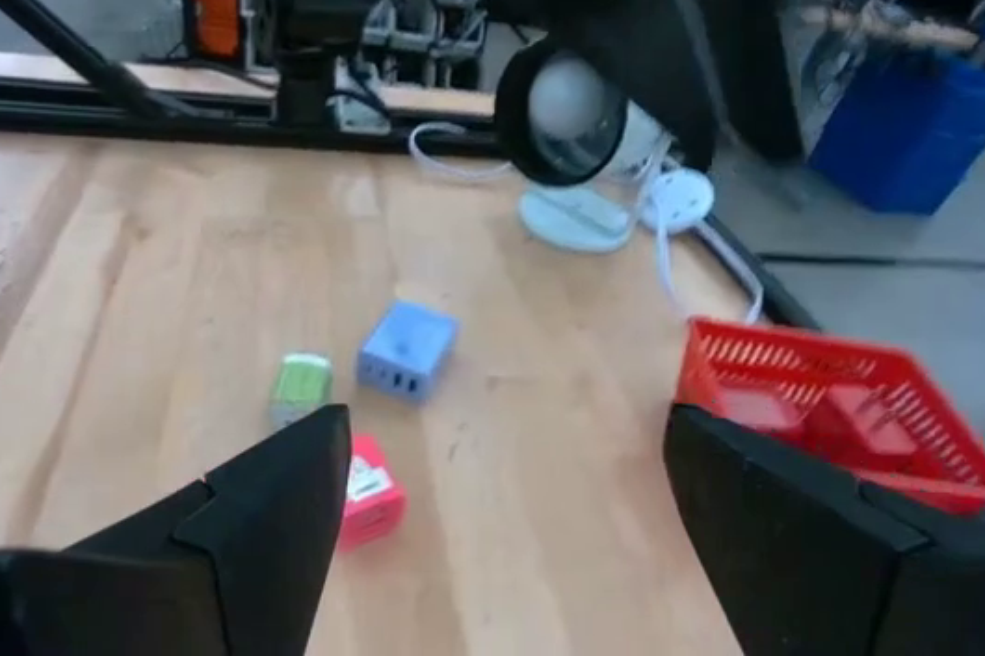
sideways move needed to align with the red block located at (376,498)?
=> The left-right offset of the red block located at (376,498) with respect to the end effector is 43 mm left.
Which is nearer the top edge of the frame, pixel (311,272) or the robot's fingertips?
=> Pixel (311,272) is nearer the top of the frame than the robot's fingertips.
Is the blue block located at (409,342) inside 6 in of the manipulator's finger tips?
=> no
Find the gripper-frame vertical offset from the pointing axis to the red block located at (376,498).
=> The up/down move of the end effector in its own frame that lines it up with the red block located at (376,498) is 112 mm down.
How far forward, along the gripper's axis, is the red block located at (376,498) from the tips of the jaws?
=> The approach-axis offset between the TCP and the red block located at (376,498) is 126 mm.
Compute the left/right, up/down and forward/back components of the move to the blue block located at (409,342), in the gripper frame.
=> Using the gripper's own axes, the move from the fingertips to the blue block located at (409,342) is 34 mm left, 80 mm down and 231 mm forward.
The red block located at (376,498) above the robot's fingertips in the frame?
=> No.
